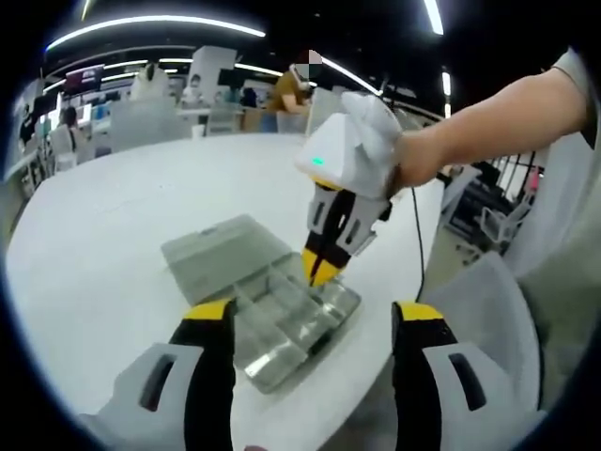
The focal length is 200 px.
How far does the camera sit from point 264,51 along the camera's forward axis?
321.7 centimetres

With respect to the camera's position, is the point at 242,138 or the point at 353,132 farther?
the point at 242,138

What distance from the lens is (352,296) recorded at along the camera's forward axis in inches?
9.06

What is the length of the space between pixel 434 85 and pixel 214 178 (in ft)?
17.375

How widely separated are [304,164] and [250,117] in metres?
3.855

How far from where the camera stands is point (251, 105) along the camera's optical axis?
11.198 ft

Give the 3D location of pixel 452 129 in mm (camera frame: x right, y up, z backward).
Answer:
(155, 97, -159)

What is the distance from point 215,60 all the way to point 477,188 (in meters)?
5.394

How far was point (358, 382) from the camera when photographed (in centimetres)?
17.0

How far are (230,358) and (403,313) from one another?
0.299 feet

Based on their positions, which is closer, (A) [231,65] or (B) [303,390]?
(B) [303,390]

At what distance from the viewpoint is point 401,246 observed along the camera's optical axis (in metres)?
0.440

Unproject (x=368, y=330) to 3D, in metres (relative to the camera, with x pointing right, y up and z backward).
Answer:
(0.082, -0.156, -0.239)

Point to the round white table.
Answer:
(103, 216)

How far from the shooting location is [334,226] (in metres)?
0.219

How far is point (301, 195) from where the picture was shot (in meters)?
0.546

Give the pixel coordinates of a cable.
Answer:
(420, 241)

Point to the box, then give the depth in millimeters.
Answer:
(281,319), 230 millimeters

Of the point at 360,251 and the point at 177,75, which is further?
the point at 177,75

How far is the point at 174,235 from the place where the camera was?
0.999 feet
